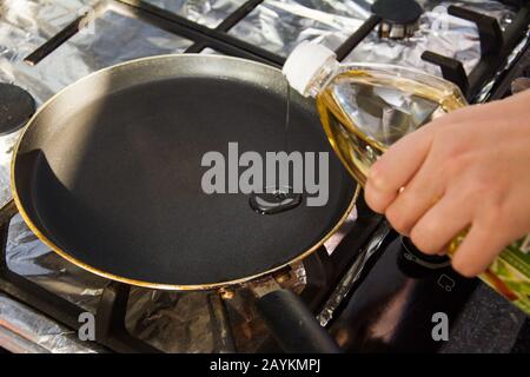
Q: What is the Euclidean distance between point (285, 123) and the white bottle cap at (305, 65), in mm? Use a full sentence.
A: The estimated distance from the white bottle cap at (305, 65) to point (285, 123) is 148mm.
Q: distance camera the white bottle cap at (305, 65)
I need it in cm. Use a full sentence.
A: The estimated depth of the white bottle cap at (305, 65) from the camera is 60.9cm.
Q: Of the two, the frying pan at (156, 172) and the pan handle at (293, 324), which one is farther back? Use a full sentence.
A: Of the frying pan at (156, 172) and the pan handle at (293, 324), the one sitting further away is the frying pan.
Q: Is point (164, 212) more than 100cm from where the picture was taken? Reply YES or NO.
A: NO
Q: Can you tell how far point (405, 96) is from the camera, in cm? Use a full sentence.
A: Relative to the camera, point (405, 96) sits at a depth of 67.2cm.
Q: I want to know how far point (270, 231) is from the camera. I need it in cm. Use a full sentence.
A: From the viewpoint of this photo, point (270, 231) is 69.0cm away.
